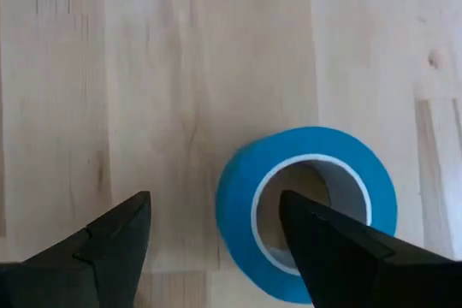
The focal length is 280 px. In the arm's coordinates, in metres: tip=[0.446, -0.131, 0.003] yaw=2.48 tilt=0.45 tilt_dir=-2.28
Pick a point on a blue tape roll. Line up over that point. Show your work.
Blue tape roll: at (379, 190)
Going straight down, the gripper lands at: (220, 200)
Offset right in the image ≈ 0.053 m
Offset up in the image ≈ 0.004 m
Image right, in the arm's axes = (cos(yaw), sin(yaw)) = (cos(2.48), sin(2.48)) = (-0.789, 0.614)
Image up, in the arm's axes = (-sin(yaw), cos(yaw)) = (-0.614, -0.789)
Move = offset right · image right + offset up · image up = 0.053 · (-0.789, 0.614) + 0.004 · (-0.614, -0.789) = (-0.044, 0.029) m
Goal = tip + move = (0.446, -0.131) + (-0.044, 0.029) = (0.402, -0.102) m
Length of the move = √((-0.044)² + 0.029²) = 0.053 m
Lined up already (within 0.02 m)? 0.053 ≥ 0.02, so no
